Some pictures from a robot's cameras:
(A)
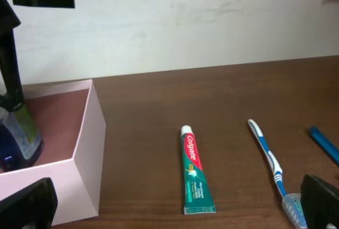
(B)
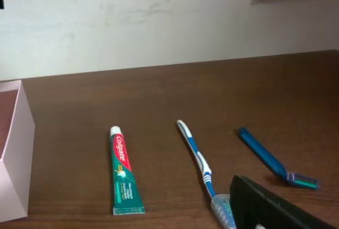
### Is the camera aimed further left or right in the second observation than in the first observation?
right

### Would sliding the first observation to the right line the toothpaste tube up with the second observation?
no

